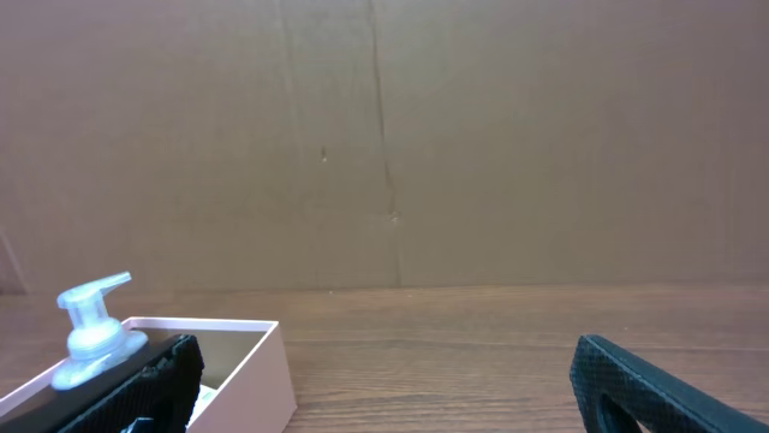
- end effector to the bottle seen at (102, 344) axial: 8 inches
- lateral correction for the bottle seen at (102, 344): 10 inches left
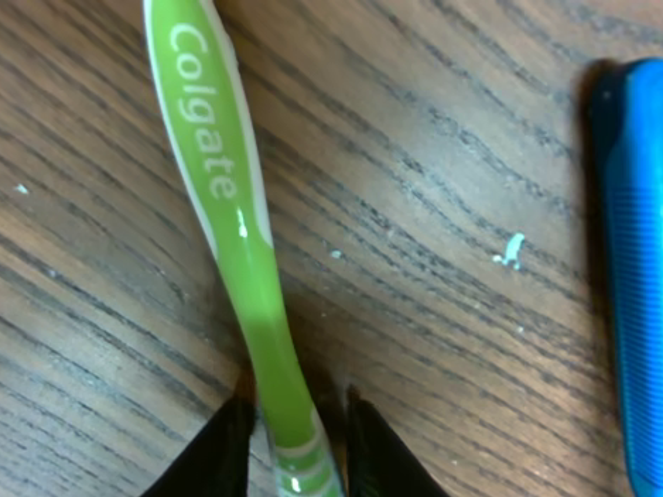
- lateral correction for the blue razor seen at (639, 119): 2 inches right
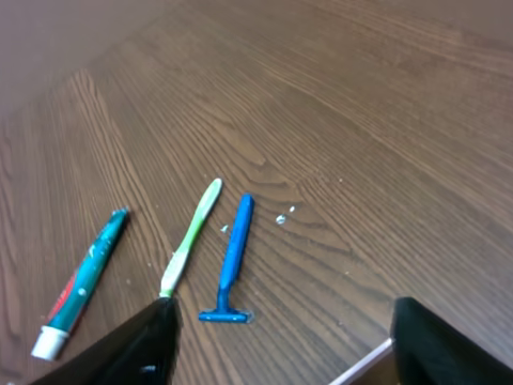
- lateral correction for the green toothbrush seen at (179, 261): 4 inches left
